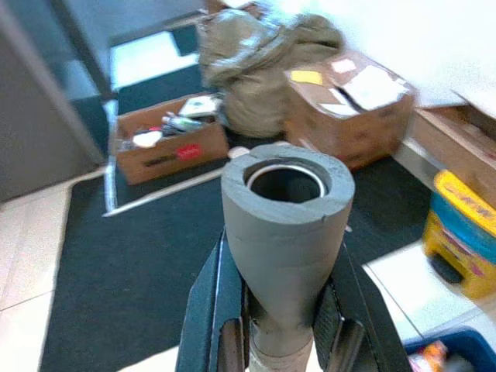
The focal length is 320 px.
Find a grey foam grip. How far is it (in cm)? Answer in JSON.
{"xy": [284, 243], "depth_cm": 6.1}
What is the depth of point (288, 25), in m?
1.128
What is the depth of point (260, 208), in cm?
6.1
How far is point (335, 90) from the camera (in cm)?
107.6
